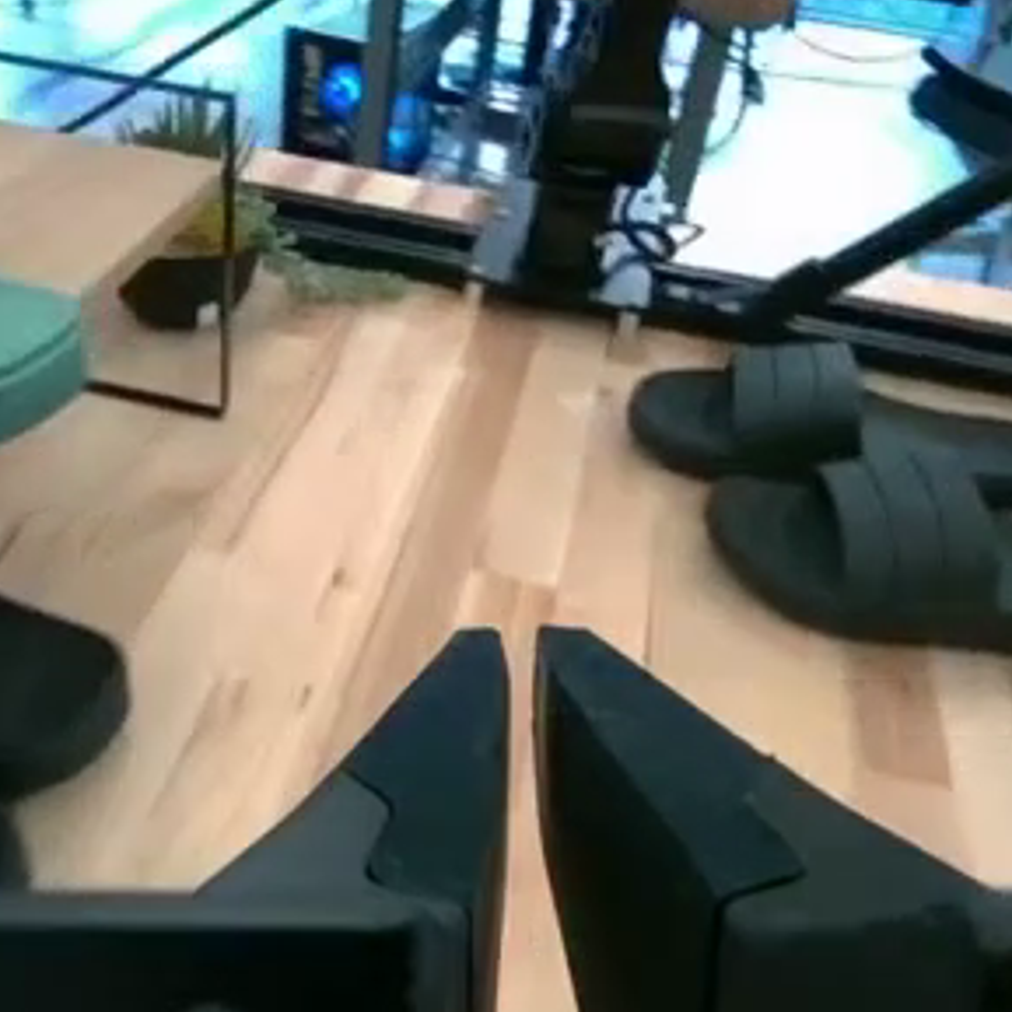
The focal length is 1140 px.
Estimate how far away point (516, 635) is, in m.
0.526
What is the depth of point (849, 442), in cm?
61.5
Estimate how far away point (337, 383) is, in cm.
69.0
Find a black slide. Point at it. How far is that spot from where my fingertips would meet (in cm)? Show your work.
Where the fingertips would meet: pixel (529, 678), depth ≈ 11.0 cm
Black slide: pixel (873, 544), depth ≈ 53.3 cm
Forward = object depth − fingertip depth = 53.3 − 11.0 = 42.3 cm
Right of the fingertips ≈ 20.2 cm
Down from the fingertips ≈ 1.1 cm
Straight-line distance = √(forward² + right² + down²) = √(42.3² + 20.2² + 1.1²) = 46.9 cm
